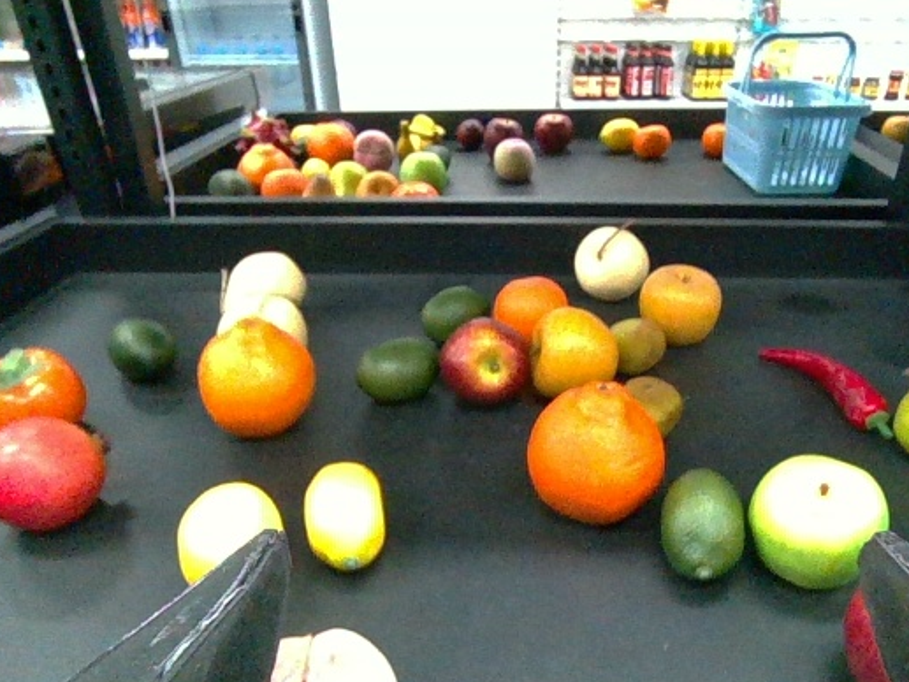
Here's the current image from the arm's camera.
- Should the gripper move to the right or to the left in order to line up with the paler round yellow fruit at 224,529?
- Left
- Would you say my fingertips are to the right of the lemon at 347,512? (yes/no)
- Yes
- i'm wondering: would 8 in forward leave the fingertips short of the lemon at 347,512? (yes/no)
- Yes
